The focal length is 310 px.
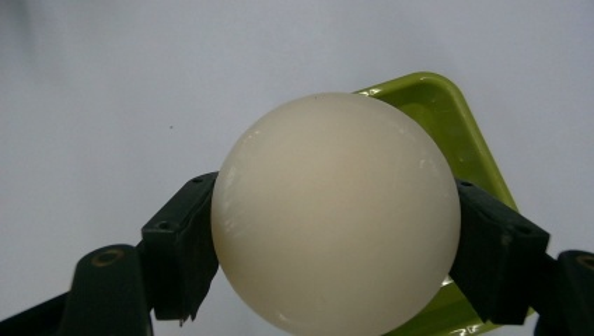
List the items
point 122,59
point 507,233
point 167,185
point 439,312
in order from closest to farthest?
point 507,233
point 439,312
point 167,185
point 122,59

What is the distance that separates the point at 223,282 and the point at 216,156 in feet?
0.251

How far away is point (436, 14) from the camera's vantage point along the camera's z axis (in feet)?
0.683

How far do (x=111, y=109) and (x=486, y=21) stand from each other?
0.857 feet

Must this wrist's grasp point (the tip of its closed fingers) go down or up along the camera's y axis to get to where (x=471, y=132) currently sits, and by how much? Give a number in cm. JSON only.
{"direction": "up", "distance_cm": 2.5}

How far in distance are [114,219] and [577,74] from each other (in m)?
0.309

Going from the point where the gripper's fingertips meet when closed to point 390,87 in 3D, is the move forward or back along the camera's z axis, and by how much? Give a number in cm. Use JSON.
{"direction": "forward", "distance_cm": 4.8}

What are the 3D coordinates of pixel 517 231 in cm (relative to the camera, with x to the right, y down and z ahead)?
(4.7, 1.4, 6.4)

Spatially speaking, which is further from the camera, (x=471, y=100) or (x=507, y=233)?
(x=471, y=100)

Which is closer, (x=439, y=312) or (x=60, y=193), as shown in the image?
(x=439, y=312)

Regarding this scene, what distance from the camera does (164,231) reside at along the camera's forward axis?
0.208ft

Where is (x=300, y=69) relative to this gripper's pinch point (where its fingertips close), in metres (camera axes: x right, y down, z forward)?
(-0.006, -0.073, 0.092)

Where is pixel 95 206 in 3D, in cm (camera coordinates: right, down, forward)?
(-12.6, 2.4, 19.1)

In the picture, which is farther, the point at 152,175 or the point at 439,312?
the point at 152,175

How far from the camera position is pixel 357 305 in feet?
0.225

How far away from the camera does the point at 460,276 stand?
0.259 ft

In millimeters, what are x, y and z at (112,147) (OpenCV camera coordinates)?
(-120, -13, 198)

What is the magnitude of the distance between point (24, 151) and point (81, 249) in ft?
0.261

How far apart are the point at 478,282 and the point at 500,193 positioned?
0.315ft

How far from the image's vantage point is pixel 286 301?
0.231ft

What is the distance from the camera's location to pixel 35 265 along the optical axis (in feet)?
0.606

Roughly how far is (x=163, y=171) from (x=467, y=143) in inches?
7.01

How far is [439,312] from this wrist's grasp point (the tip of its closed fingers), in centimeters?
9.5

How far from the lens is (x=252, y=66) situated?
20.6 centimetres

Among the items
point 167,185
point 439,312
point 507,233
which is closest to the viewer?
point 507,233

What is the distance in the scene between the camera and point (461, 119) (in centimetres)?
15.7

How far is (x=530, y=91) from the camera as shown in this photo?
7.64 inches
